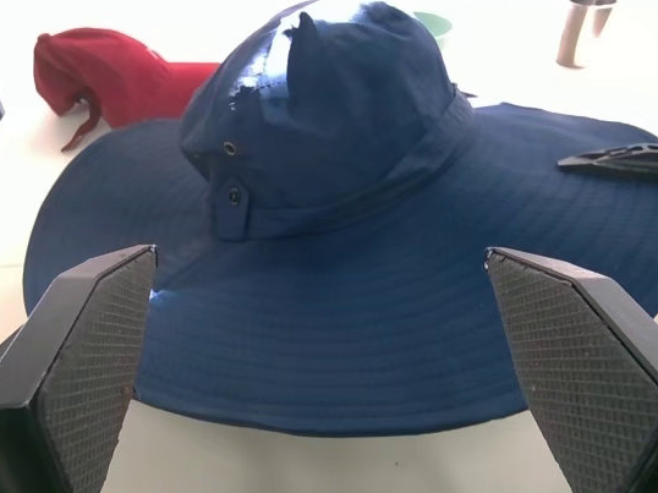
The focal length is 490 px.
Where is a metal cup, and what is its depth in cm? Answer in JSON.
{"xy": [591, 9], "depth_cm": 53.3}
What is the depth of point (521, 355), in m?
0.092
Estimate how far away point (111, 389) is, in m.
0.077
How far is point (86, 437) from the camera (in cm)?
6.8
